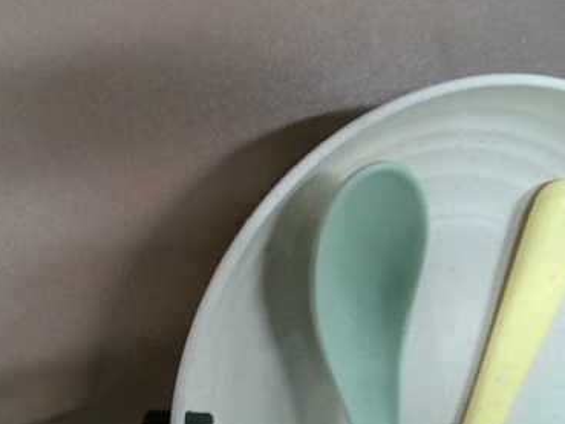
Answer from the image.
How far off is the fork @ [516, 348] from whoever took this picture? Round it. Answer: 0.19 meters.
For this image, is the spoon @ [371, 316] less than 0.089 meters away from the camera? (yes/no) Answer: No.
